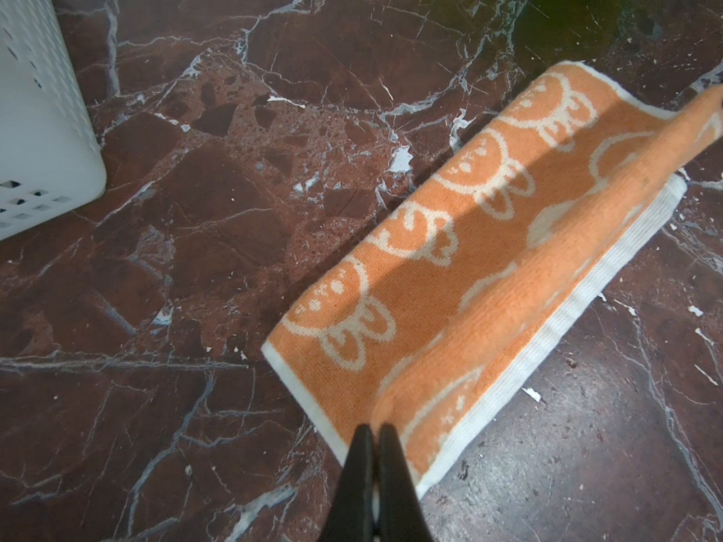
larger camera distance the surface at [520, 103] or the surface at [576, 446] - The surface at [520, 103].
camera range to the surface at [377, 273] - 17 cm.
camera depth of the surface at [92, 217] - 20 cm.
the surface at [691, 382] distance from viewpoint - 17 cm.
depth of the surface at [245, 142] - 21 cm.
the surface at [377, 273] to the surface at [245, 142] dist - 13 cm.
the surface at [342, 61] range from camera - 23 cm.
